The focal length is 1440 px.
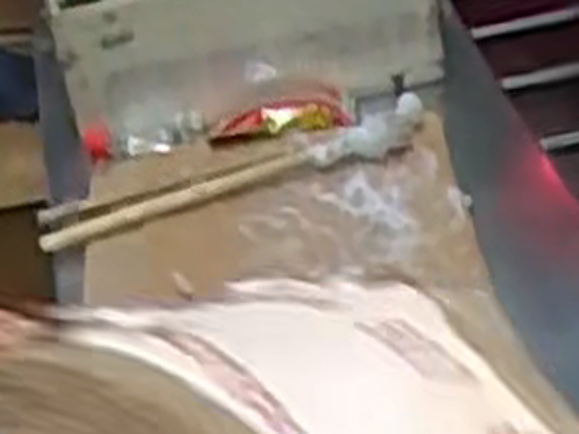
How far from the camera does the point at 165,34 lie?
2.306 feet

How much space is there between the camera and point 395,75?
29.28 inches

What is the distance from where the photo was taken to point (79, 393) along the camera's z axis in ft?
0.599

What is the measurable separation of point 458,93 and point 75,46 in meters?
0.199

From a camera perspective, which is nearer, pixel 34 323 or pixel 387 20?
pixel 34 323

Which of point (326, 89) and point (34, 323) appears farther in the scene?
point (326, 89)

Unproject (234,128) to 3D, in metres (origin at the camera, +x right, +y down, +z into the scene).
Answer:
(-0.027, -0.044, 0.722)

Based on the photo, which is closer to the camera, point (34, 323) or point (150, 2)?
point (34, 323)

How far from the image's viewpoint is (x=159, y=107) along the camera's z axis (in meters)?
0.725

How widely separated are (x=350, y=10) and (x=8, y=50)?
0.346m

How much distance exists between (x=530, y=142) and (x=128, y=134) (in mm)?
206

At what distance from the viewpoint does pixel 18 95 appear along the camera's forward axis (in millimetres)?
1029

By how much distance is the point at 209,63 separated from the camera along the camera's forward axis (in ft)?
2.368

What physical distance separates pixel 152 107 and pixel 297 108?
0.241 ft

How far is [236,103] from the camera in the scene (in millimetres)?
739

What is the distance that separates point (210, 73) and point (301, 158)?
76 millimetres

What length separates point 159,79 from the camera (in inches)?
28.44

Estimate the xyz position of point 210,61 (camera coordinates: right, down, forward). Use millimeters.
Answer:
(-39, -77, 721)

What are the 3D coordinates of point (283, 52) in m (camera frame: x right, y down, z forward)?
(-0.003, -0.083, 0.725)

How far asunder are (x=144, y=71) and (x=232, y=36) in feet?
0.154

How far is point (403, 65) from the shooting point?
2.413 ft
